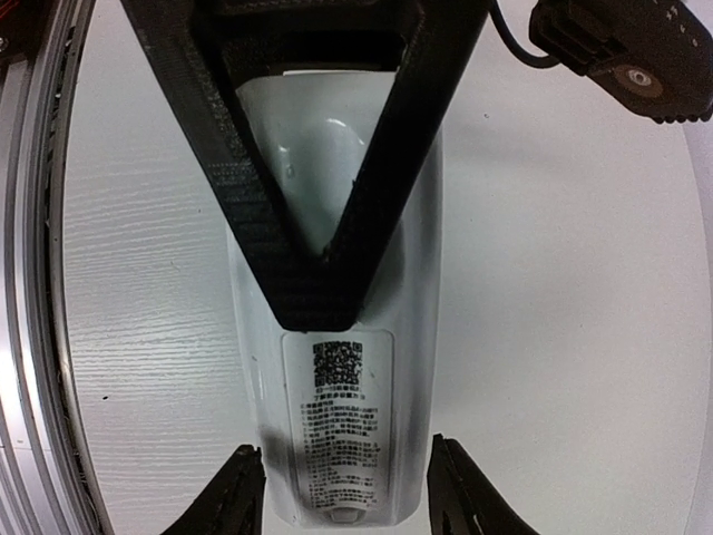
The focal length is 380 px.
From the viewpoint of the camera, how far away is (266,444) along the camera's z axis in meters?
0.09

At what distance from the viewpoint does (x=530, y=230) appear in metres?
0.29

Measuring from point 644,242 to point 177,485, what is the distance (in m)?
0.48

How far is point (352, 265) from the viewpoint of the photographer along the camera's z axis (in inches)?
2.73

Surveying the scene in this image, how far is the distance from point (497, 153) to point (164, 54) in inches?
11.33

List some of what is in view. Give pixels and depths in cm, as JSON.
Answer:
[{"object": "labelled panel", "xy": [337, 424], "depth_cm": 8.6}, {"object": "white remote control", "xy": [414, 280], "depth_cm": 8.1}]

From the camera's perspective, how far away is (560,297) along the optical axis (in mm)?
293

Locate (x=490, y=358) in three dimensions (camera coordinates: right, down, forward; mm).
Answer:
(109, 69, 274)

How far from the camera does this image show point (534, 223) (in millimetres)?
292

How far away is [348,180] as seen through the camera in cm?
7.1

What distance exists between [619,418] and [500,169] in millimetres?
282

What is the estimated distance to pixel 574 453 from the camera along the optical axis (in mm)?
289

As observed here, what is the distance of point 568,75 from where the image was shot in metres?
0.32

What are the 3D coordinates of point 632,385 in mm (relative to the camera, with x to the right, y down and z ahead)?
(296, 122, 311)

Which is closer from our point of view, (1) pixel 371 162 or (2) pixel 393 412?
(1) pixel 371 162

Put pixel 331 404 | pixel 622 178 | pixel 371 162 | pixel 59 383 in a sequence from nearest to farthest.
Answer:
pixel 371 162
pixel 331 404
pixel 59 383
pixel 622 178

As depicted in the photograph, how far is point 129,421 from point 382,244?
0.789ft

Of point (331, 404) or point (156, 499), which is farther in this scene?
point (156, 499)
